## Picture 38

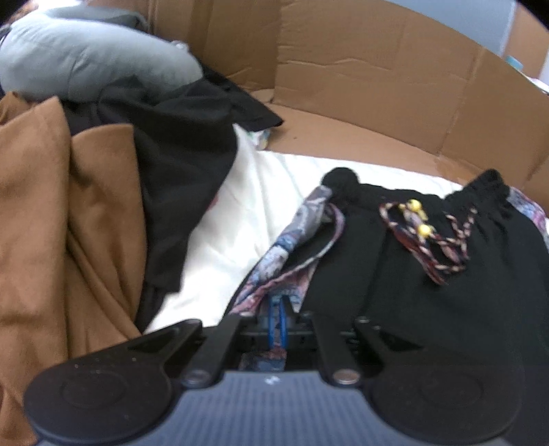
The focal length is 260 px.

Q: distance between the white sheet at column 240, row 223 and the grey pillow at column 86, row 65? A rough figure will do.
The distance is about 7 in.

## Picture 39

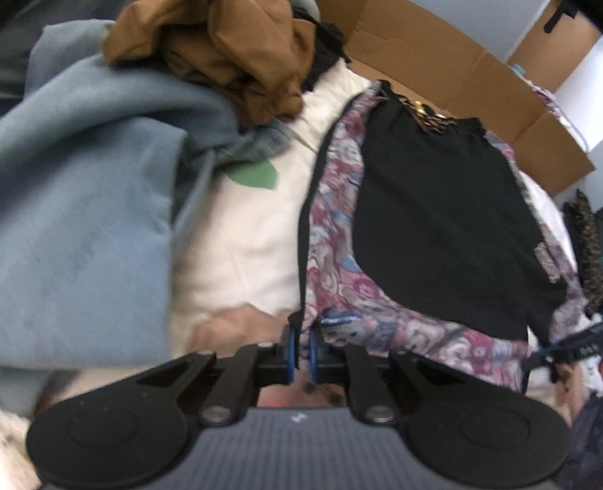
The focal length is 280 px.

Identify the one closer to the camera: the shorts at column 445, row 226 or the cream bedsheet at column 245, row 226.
Pretty sure it's the cream bedsheet.

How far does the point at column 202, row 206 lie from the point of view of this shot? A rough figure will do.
Roughly 9 in from the viewpoint.

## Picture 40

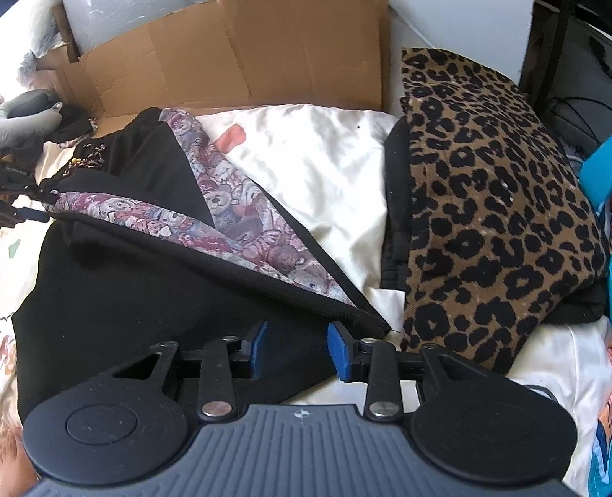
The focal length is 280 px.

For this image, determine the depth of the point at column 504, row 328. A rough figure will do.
I'd say 6 in.

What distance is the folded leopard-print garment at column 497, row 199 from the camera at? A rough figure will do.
7 in.

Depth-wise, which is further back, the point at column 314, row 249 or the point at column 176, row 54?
My answer is the point at column 176, row 54.

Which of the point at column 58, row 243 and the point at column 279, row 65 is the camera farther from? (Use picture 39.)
The point at column 279, row 65 is the farther one.

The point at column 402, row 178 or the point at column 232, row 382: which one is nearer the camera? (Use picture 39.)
The point at column 232, row 382, I think.

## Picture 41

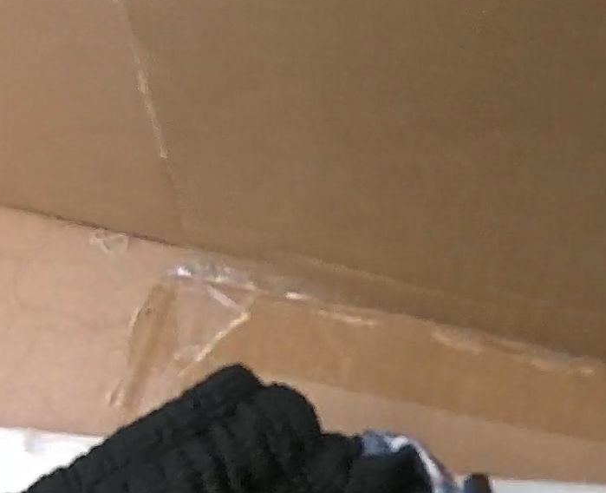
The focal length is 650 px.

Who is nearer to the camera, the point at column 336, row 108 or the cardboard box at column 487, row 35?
The cardboard box at column 487, row 35 is nearer.

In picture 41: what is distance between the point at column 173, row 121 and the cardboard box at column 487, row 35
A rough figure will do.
Close to 4 in.

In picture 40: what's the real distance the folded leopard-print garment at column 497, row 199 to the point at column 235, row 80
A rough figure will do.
They're about 17 in apart.

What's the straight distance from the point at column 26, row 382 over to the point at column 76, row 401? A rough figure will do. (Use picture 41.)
Best guess: 1 in.

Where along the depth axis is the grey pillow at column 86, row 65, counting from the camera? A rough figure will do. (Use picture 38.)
5 in or so.

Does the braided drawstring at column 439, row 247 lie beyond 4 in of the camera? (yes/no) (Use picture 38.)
yes

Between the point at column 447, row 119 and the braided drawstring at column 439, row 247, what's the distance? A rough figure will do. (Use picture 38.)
They're about 10 in apart.

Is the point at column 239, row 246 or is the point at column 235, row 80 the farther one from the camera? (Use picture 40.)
The point at column 235, row 80 is the more distant one.

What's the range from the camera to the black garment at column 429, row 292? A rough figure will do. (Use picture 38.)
It's 7 in away.

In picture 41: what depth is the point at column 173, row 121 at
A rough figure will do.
The depth is 7 in.

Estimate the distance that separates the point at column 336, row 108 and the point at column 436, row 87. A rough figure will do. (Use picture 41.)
Close to 1 in.

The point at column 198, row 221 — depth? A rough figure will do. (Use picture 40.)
The camera is 11 in from the point at column 198, row 221.

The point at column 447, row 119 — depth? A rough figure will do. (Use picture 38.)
Estimated at 11 in.

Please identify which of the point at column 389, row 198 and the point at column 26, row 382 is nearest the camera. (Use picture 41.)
That would be the point at column 389, row 198.

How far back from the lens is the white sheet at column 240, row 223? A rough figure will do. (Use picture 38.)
8 in, roughly.

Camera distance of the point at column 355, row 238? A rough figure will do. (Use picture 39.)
10 in from the camera.

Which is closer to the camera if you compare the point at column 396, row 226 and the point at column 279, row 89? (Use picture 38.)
The point at column 396, row 226.

